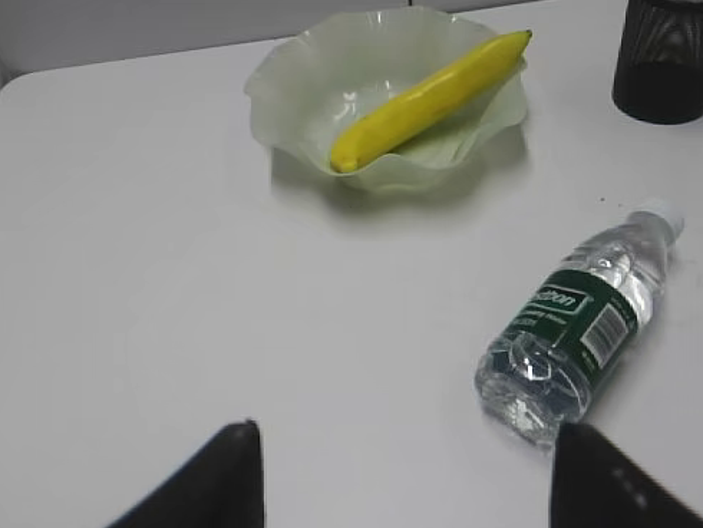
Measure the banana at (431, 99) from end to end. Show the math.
Physical span ~ 18.0 cm
Edges: (332, 162), (530, 38)
Span in pixels = sqrt((530 - 332)**2 + (162 - 38)**2) = 234 px
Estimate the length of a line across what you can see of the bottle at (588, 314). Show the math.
Physical span ~ 5.0 cm
Edges: (544, 283), (629, 343)
Span in pixels = sqrt((629 - 544)**2 + (343 - 283)**2) = 104 px
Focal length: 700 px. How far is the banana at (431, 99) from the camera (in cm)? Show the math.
Depth = focal length * physical span / span in pixels = 700 * 18.0 / 234 = 53.8 cm
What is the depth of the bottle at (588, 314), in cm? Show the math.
Depth = focal length * physical span / span in pixels = 700 * 5.0 / 104 = 33.7 cm
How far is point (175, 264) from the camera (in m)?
0.50
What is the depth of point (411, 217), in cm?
51.1
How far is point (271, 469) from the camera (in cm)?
38.2
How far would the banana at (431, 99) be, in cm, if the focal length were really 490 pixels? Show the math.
Depth = focal length * physical span / span in pixels = 490 * 18.0 / 234 = 37.7 cm
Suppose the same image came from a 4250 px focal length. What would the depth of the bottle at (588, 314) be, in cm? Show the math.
Depth = focal length * physical span / span in pixels = 4250 * 5.0 / 104 = 204.3 cm
